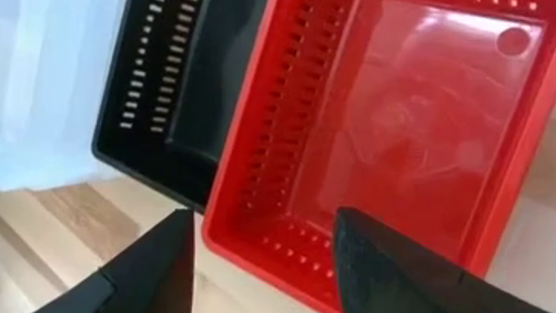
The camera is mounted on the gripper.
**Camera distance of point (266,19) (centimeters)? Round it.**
22 cm.

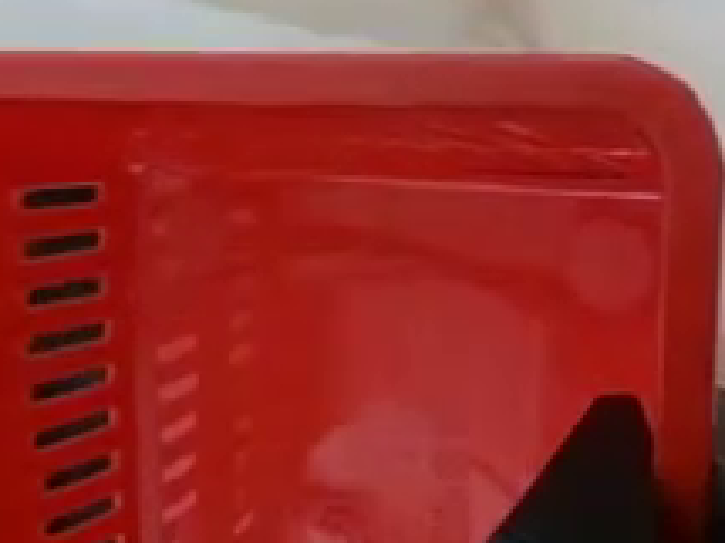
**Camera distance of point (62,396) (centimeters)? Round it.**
17 cm.

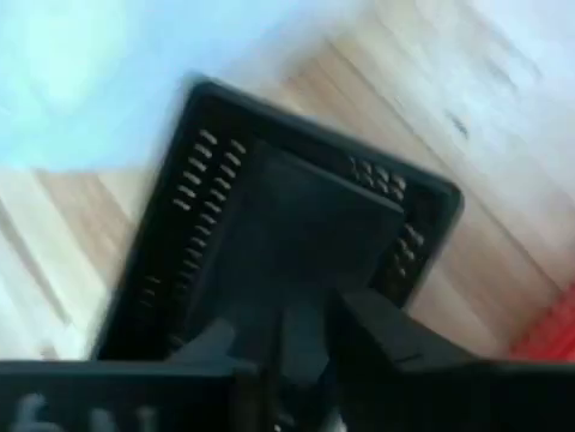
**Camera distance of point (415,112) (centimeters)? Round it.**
20 cm.

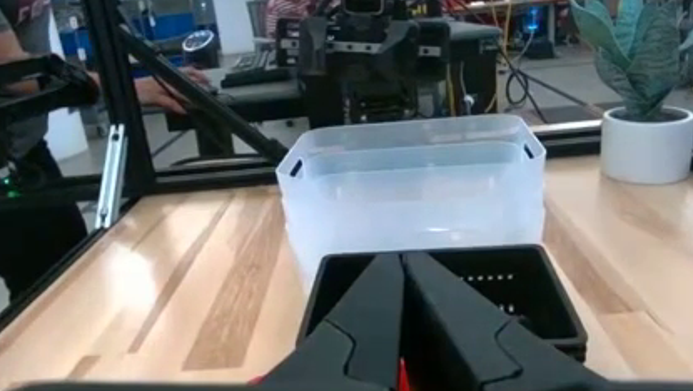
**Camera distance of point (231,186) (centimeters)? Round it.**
76 cm.

